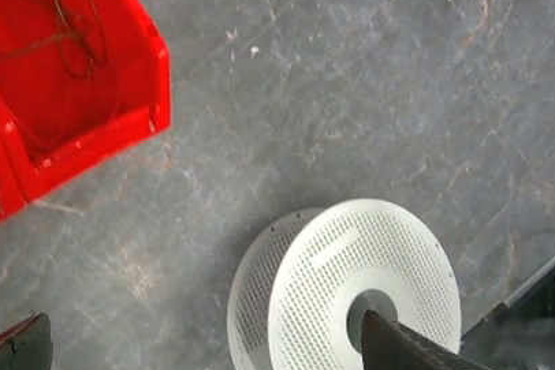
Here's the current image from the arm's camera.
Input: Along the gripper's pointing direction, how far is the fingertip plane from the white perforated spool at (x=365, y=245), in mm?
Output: 200 mm.
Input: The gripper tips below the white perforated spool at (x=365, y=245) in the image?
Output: Yes.
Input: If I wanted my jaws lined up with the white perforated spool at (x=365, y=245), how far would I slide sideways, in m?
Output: 0.126 m to the right.
